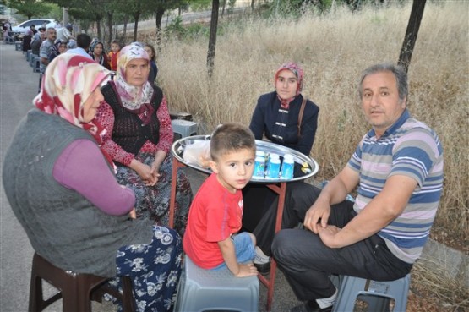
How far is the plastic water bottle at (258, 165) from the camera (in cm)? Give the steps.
Edges: (261, 156), (257, 178)
Real size ≈ 14.4 cm
Size in pixels = √((261 - 257)² + (178 - 156)²) = 22 px
Focal length ≈ 400 px
Distance = focal length × real size / size in pixels = 400 × 14.4 / 22 = 261.8 cm
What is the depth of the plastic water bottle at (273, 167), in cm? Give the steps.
Edges: (274, 153), (271, 178)
Real size ≈ 16.8 cm
Size in pixels = √((274 - 271)² + (178 - 153)²) = 25 px
Distance = focal length × real size / size in pixels = 400 × 16.8 / 25 = 268.8 cm
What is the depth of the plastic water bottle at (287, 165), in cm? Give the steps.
Edges: (288, 153), (286, 179)
Real size ≈ 17.2 cm
Size in pixels = √((288 - 286)² + (179 - 153)²) = 26 px
Distance = focal length × real size / size in pixels = 400 × 17.2 / 26 = 264.6 cm
